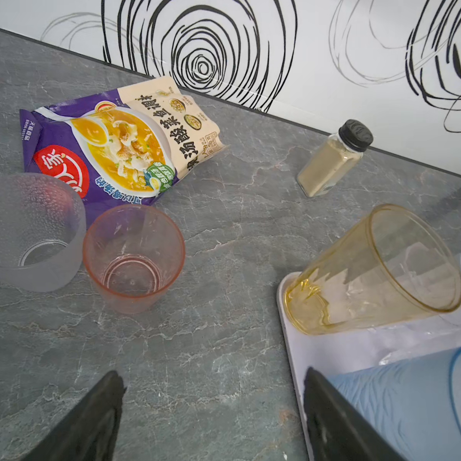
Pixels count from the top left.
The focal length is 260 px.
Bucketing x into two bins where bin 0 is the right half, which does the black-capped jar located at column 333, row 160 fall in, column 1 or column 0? column 0
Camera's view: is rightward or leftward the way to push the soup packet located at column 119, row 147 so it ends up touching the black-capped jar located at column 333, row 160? rightward
